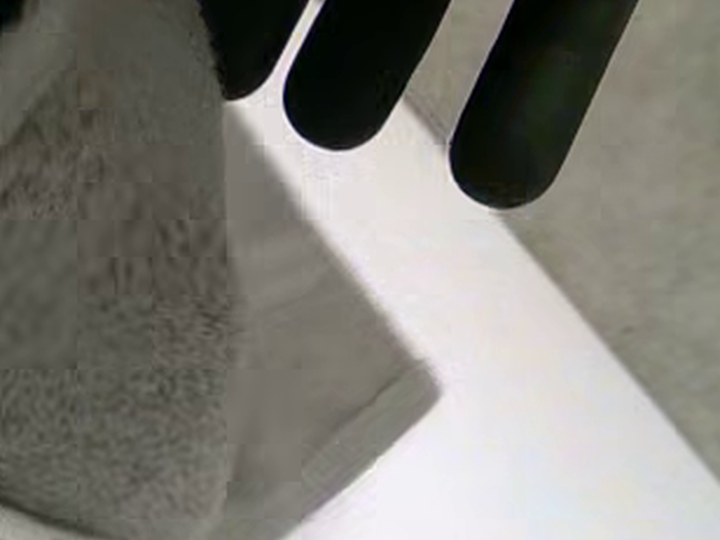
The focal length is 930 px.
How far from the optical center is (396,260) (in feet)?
1.637

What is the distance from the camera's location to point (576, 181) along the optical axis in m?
0.636

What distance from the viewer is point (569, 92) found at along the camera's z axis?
12.5 centimetres

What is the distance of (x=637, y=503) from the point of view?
1.767ft

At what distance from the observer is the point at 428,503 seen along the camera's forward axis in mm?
389

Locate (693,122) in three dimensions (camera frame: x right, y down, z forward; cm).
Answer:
(20.3, -9.2, 59.6)

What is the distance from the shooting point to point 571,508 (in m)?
0.477

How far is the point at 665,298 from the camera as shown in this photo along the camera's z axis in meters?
0.636

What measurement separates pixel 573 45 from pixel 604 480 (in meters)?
0.438

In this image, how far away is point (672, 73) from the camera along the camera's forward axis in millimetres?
592

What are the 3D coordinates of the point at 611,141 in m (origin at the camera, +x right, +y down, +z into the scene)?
(0.160, -0.084, 0.619)

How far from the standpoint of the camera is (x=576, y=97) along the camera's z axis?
4.96 inches

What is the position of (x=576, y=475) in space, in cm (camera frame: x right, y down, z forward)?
(10.7, 10.3, 50.1)

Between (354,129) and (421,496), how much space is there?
0.275 meters
